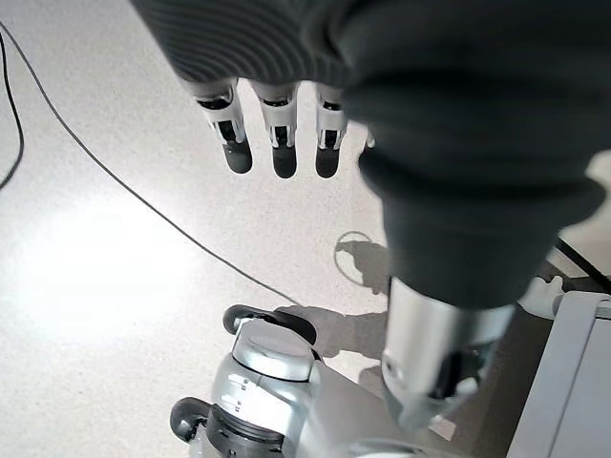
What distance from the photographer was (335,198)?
0.70 meters

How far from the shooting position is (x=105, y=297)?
0.55m

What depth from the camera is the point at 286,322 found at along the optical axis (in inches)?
24.15

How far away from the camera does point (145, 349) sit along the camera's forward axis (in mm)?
545

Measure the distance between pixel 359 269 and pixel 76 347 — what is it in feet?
1.87

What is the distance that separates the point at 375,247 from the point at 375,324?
0.593 ft

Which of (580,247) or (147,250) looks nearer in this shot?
(147,250)

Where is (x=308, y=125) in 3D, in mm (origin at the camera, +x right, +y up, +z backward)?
(18, 305, -711)

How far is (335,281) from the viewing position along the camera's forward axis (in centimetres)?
66.7

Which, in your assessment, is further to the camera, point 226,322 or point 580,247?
point 580,247

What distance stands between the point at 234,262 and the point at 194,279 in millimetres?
84

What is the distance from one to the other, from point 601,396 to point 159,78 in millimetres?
1033

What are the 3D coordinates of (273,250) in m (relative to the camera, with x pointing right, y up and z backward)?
(-0.061, 0.003, -0.642)

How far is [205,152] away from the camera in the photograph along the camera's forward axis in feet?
2.06

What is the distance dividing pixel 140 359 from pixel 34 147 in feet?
1.45

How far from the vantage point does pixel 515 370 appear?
73.4 cm

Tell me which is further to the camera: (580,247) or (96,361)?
(580,247)

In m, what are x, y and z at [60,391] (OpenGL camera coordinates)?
(-0.410, -0.239, -0.507)

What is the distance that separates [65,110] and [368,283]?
716 mm

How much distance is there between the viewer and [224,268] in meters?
0.60

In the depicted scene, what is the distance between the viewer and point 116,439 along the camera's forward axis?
510mm
